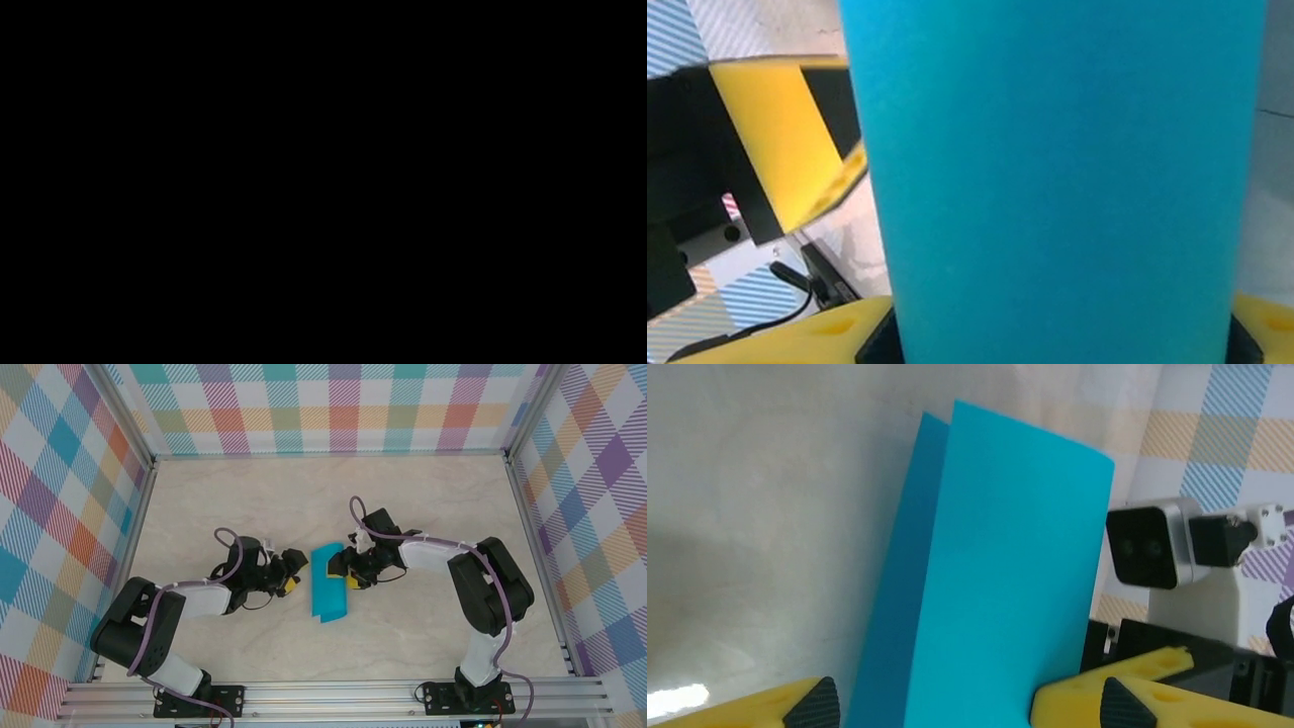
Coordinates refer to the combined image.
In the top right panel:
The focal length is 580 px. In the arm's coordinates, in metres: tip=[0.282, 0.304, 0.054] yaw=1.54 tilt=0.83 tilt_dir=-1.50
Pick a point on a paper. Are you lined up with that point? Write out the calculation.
Paper: at (1055, 45)
Spot straight below the gripper: (1057, 323)
Gap right in the picture ≈ 0.011 m
Gap up in the picture ≈ 0.055 m
Picture right, in the arm's axes = (cos(yaw), sin(yaw)) = (cos(1.54), sin(1.54)) = (0.031, 1.000)
Picture up, in the arm's axes = (-sin(yaw), cos(yaw)) = (-1.000, 0.031)
Move = gap right · picture right + gap up · picture up = 0.011 · (0.031, 1.000) + 0.055 · (-1.000, 0.031) = (-0.055, 0.013) m
New position = tip + move = (0.282, 0.304) + (-0.055, 0.013) = (0.227, 0.317) m
Length of the move = √((-0.055)² + 0.013²) = 0.057 m
Lined up (within 0.02 m)? 0.057 ≥ 0.02, so no
